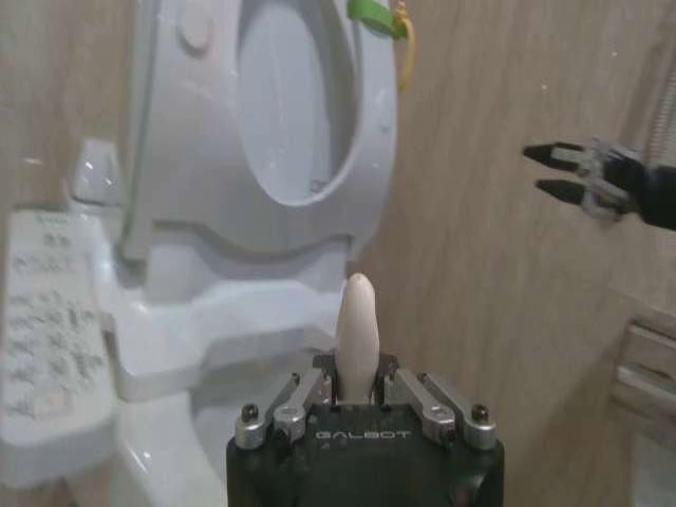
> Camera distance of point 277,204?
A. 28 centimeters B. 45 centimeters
B
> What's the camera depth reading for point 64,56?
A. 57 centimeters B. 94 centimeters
A
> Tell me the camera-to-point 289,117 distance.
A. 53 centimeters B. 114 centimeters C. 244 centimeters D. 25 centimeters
A
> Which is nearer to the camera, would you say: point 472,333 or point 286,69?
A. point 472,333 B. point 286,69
B
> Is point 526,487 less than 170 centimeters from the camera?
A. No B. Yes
B
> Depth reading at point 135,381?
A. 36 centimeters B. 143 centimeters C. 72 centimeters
A
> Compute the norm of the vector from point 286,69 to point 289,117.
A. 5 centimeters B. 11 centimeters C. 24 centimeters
A
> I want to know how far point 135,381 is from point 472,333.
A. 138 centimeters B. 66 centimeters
B
